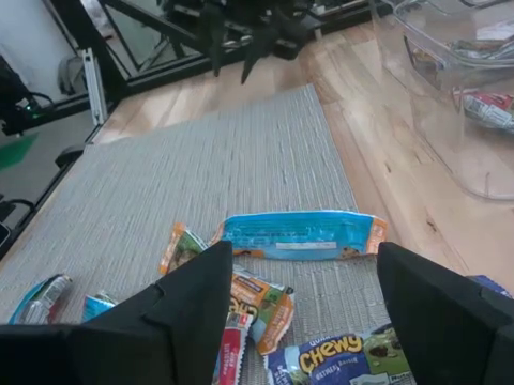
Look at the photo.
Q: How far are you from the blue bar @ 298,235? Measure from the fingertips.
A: Approximately 15.0 cm
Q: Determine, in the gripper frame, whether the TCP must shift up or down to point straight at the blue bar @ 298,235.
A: Down
